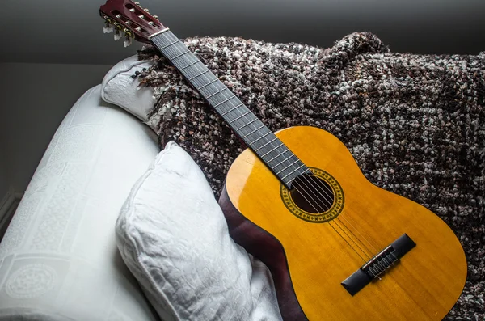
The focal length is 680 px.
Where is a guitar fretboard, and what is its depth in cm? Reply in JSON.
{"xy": [232, 110], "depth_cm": 154.5}
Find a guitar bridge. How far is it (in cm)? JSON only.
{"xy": [378, 264], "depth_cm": 139.9}
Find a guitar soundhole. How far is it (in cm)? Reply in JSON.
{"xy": [312, 194], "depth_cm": 148.5}
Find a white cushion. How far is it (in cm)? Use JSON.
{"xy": [128, 87], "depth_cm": 156.3}
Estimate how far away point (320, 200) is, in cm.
147.5
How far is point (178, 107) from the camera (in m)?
1.55
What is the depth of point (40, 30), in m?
1.96
